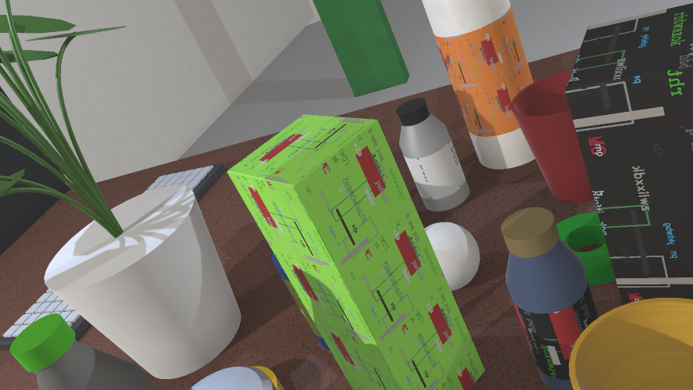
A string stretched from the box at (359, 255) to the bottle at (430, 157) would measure 0.268 m.
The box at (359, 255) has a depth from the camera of 0.363 m.
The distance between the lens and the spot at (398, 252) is 0.382 m.
